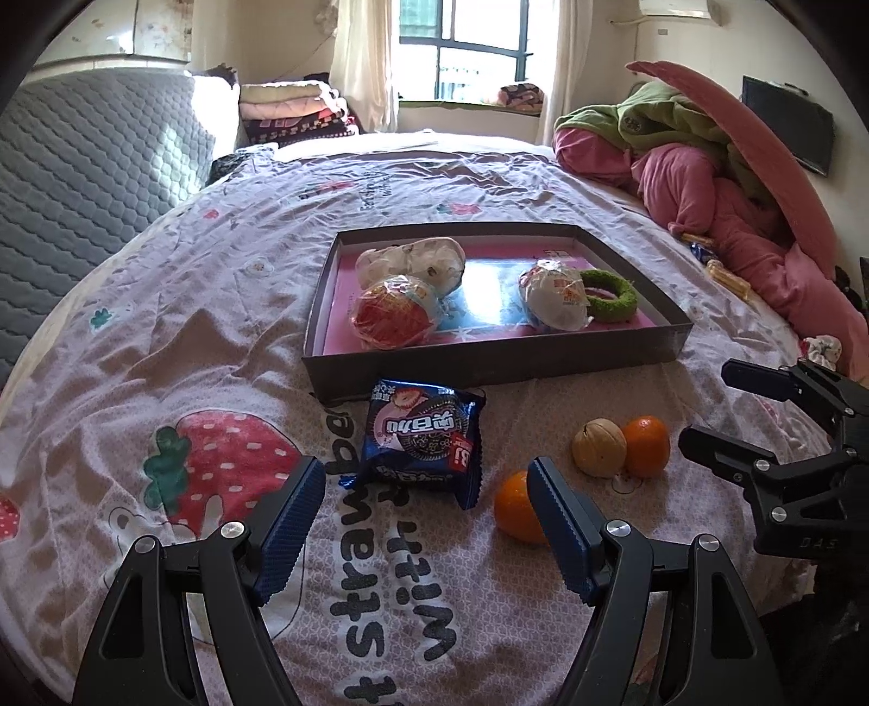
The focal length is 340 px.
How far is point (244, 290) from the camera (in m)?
0.295
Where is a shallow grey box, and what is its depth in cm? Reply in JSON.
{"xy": [348, 376], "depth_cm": 19.9}
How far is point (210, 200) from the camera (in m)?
0.557
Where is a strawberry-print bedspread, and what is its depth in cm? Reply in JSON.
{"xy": [170, 405], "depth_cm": 18.9}
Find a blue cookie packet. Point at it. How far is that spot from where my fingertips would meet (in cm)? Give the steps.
Where the fingertips would meet: at (428, 460), depth: about 13.1 cm
Blue cookie packet: at (421, 440), depth: about 15.7 cm
Forward = object depth - fingertip depth = 15.7 - 13.1 = 2.6 cm
Right of the fingertips: about -0.4 cm
Down from the fingertips: about -0.3 cm
Total distance = sqrt(forward^2 + right^2 + down^2) = sqrt(2.6^2 + (-0.4)^2 + (-0.3)^2) = 2.6 cm
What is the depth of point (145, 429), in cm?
16.5
